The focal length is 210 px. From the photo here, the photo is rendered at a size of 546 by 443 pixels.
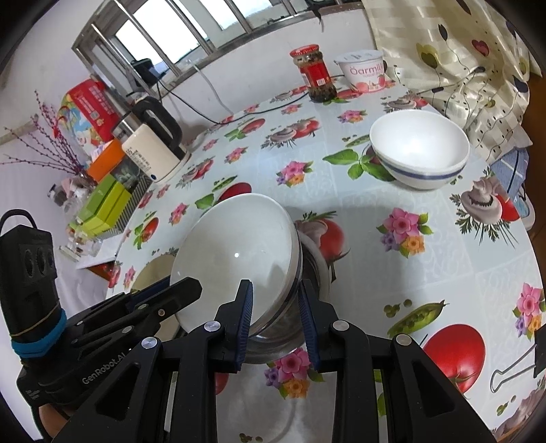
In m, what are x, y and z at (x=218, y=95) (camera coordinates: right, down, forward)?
(-0.179, -0.456, 0.576)

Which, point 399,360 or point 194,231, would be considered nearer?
point 399,360

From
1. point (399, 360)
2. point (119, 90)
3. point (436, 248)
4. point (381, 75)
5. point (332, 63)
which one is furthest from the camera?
point (119, 90)

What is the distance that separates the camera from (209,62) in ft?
1.56

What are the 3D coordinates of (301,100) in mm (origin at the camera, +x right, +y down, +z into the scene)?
(73, -333, 453)

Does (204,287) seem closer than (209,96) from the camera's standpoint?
Yes

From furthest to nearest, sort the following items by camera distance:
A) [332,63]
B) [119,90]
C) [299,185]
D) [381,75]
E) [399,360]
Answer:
1. [119,90]
2. [332,63]
3. [381,75]
4. [299,185]
5. [399,360]

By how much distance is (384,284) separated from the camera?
0.537ft

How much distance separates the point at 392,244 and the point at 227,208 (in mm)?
156

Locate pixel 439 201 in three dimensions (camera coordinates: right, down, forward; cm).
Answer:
(17.9, -3.3, 17.2)

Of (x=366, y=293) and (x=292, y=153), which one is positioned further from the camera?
(x=292, y=153)

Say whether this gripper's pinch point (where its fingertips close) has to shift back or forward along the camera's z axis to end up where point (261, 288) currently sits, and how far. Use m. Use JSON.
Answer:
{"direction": "forward", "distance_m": 0.030}

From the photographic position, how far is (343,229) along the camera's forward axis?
0.21 m

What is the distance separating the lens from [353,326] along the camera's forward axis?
0.249 ft

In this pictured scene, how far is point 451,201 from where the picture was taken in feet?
0.54

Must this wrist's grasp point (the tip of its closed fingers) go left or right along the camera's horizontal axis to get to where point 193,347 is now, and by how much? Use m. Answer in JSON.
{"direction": "left", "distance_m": 0.030}

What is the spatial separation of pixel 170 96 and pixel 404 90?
715 millimetres

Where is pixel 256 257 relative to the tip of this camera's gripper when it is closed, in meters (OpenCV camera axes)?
(-0.015, -0.016, 0.042)

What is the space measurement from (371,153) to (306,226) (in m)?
0.14

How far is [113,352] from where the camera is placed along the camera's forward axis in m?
0.07

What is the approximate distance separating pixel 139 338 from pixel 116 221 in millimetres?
596

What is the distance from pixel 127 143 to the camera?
0.43m

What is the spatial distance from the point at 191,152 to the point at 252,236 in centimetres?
52.9

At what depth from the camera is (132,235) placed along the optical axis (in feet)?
1.54

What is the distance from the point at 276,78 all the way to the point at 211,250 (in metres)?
0.60

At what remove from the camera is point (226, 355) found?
0.218ft

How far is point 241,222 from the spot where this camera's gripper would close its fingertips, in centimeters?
6.6
